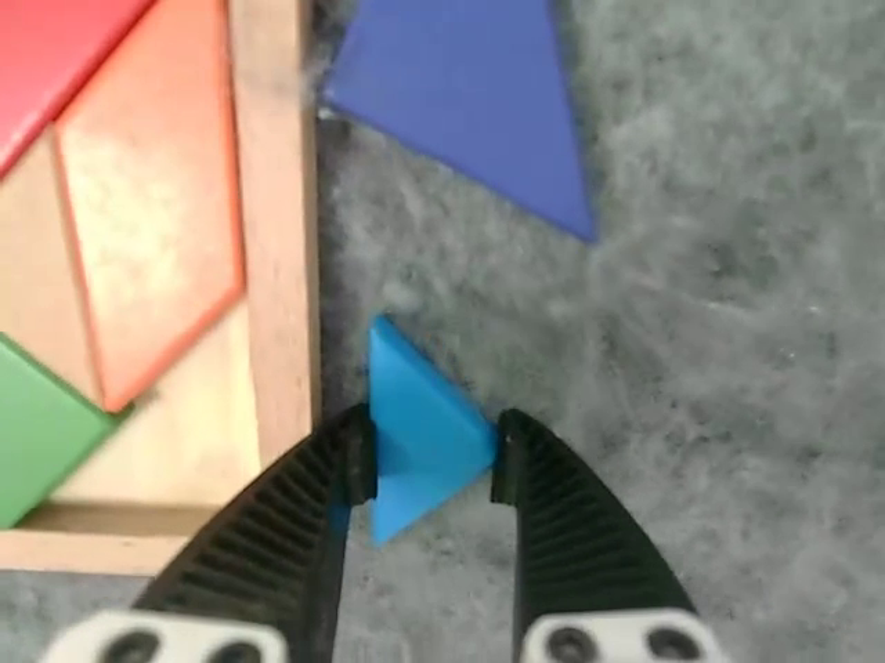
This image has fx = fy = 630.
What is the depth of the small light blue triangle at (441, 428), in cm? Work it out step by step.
Real span ≈ 2.3 cm
Edge pixels: (377, 430), (492, 427)
Span in pixels = √((492 - 377)² + (430 - 427)²) = 115 px
Distance from the camera = focal length · real span / span in pixels = 630 · 2.3 / 115 = 12.6 cm
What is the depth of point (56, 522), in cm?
13.2
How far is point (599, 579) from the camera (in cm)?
8.5
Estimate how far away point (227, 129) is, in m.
0.100
